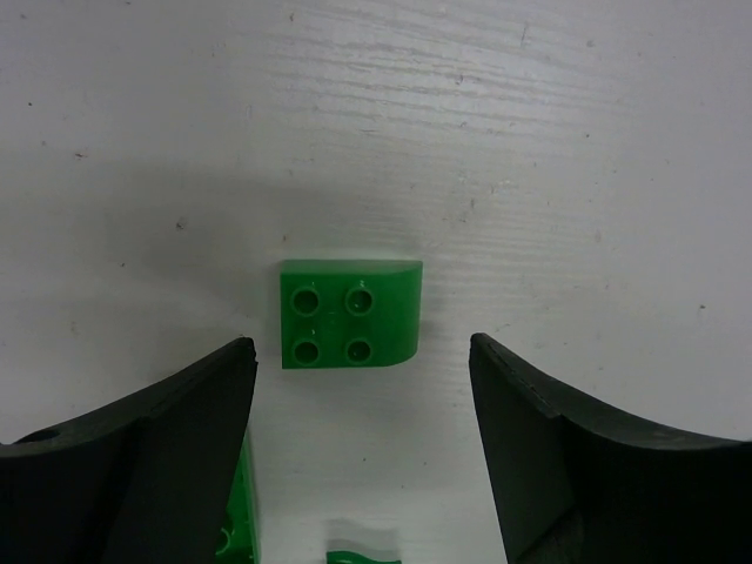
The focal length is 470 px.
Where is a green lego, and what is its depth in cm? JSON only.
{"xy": [350, 311], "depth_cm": 13.9}
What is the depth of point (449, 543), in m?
0.199
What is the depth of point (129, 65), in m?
0.135
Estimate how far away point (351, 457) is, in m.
0.181
